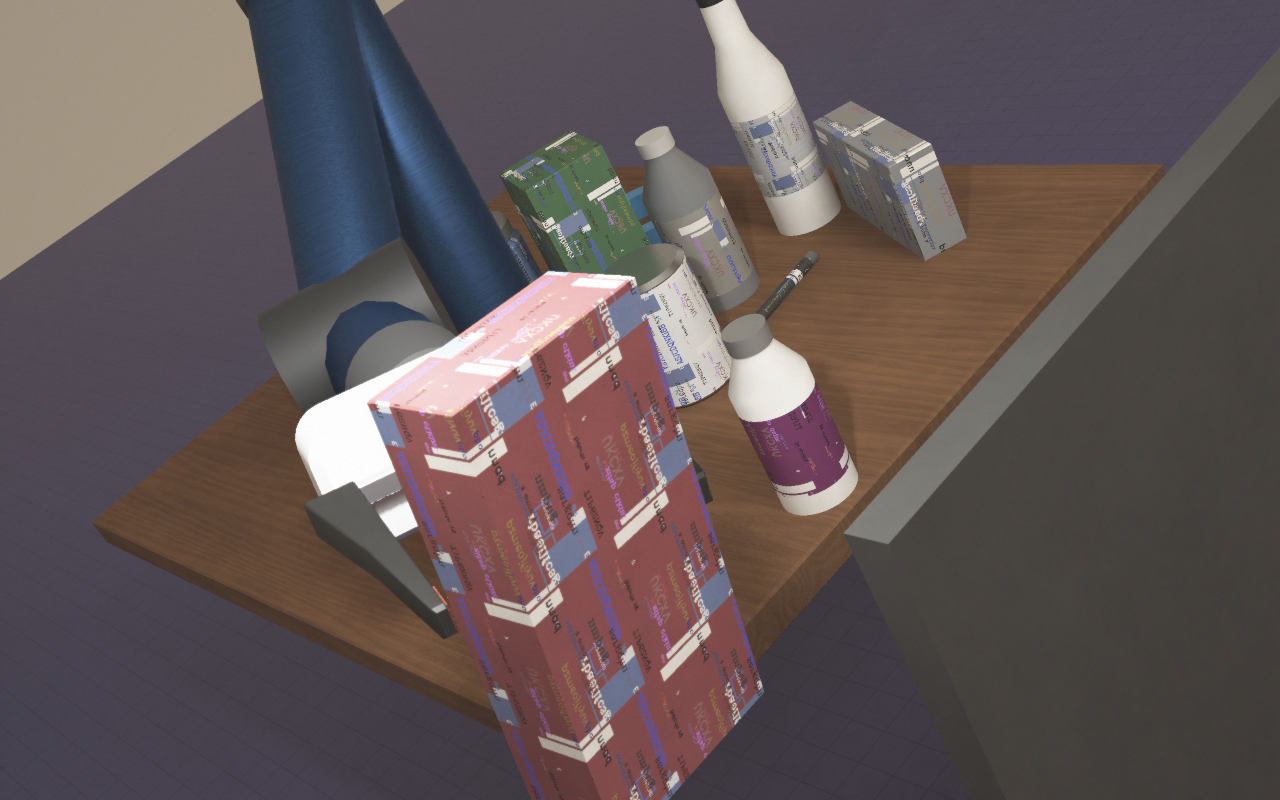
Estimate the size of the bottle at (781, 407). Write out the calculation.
True size ≈ 13.8 cm
Edge pixels: (738, 319), (830, 507)
Size in the image = √((830 - 738)² + (507 - 319)²) = 209 px
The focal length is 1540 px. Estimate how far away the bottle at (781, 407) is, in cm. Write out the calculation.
Depth = focal length · true size / size in the image = 1540 · 13.8 / 209 = 101.7 cm
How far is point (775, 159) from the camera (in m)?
1.306
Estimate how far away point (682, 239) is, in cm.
125.6
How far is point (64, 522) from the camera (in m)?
3.210
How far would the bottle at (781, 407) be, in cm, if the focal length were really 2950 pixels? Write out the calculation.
Depth = focal length · true size / size in the image = 2950 · 13.8 / 209 = 194.8 cm
